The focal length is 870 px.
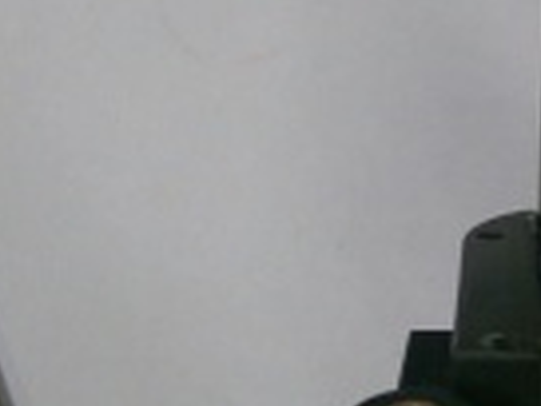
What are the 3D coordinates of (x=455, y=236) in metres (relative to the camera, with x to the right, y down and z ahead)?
(0.038, 0.007, 0.177)

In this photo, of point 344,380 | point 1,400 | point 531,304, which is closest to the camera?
point 531,304

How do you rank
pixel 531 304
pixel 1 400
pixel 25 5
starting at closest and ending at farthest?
1. pixel 531 304
2. pixel 1 400
3. pixel 25 5

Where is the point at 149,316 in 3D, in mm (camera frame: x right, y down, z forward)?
(-24, 24, 194)

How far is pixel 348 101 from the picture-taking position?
0.632ft

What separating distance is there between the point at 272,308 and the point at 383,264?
0.025 meters

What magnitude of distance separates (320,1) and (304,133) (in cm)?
3.2

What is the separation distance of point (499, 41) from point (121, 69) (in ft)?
0.283

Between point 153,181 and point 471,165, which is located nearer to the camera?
point 471,165

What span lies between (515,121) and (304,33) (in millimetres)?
52

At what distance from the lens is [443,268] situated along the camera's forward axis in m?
0.177

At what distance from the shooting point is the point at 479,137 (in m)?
0.181

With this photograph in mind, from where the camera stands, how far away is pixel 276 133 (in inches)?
7.72

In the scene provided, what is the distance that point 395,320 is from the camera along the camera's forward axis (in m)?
0.177

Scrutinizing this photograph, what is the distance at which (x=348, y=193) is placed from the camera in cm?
18.7

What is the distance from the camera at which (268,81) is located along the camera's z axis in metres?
0.200

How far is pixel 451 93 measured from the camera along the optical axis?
0.186 meters

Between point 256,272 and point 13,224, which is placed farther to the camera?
point 13,224

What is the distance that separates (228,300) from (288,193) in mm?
26

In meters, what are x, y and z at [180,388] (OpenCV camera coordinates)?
(-0.017, 0.038, 0.187)

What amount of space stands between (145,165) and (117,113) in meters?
0.015

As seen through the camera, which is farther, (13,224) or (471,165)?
(13,224)

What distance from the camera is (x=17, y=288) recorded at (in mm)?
205
